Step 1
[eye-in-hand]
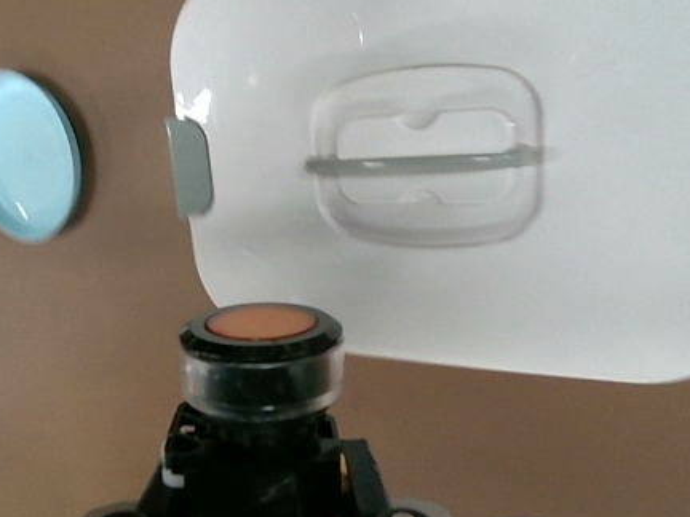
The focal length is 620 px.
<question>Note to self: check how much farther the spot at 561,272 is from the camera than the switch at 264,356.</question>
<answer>19.8 centimetres.</answer>
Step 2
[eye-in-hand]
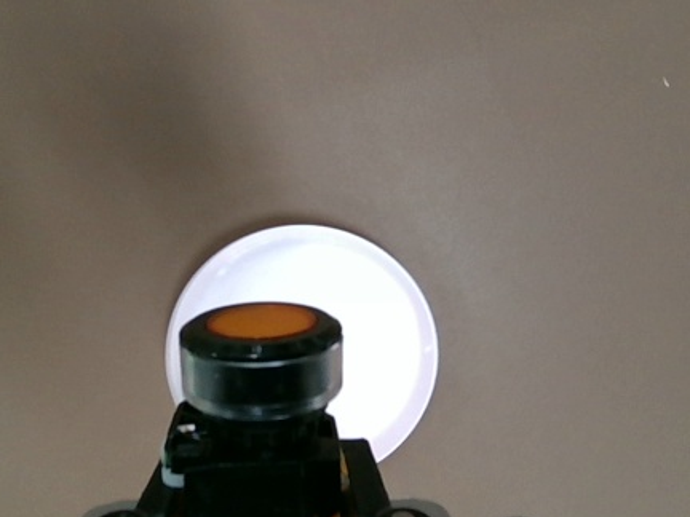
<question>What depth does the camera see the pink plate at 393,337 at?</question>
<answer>43.8 centimetres.</answer>
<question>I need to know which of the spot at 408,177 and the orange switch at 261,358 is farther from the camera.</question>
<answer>The spot at 408,177.</answer>
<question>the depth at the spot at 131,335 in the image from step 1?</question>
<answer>68.3 centimetres.</answer>
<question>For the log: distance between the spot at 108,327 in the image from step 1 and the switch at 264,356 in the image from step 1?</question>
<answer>62.8 centimetres.</answer>
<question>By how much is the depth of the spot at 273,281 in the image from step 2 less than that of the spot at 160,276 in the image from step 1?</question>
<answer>21.2 centimetres.</answer>
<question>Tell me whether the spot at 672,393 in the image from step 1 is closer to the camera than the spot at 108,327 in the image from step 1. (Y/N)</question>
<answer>Y.</answer>
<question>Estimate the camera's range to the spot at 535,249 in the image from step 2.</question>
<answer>44.0 centimetres.</answer>
